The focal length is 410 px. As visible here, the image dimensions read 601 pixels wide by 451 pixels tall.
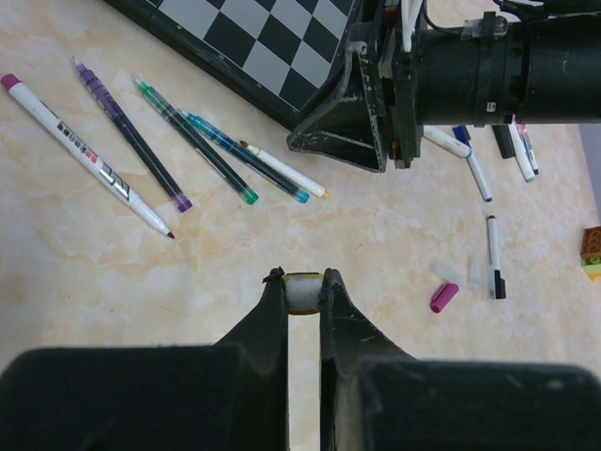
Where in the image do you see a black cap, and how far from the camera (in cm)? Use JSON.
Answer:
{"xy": [500, 286], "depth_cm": 46.5}

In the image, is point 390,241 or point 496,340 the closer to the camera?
point 390,241

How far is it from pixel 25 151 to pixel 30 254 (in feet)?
0.20

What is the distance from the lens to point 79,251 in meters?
0.24

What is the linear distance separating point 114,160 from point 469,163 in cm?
41.8

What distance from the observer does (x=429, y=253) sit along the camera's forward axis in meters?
0.43

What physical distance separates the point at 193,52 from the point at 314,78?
0.11 m

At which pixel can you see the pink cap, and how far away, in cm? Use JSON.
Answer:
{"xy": [442, 297], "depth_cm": 40.9}

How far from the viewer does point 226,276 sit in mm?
293

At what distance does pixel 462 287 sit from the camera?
0.45 metres

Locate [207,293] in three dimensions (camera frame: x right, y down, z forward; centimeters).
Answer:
(-6.5, 4.7, 28.3)

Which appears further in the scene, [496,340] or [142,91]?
[496,340]

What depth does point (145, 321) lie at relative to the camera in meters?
0.26

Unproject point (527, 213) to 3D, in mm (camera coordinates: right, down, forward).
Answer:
(324, -17, 571)

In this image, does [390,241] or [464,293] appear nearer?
[390,241]

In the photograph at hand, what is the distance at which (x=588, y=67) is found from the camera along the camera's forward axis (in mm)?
199

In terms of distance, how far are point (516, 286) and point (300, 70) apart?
0.38 meters

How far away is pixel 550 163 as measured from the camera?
25.88 inches

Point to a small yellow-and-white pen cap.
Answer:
(304,293)

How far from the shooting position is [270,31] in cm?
34.6
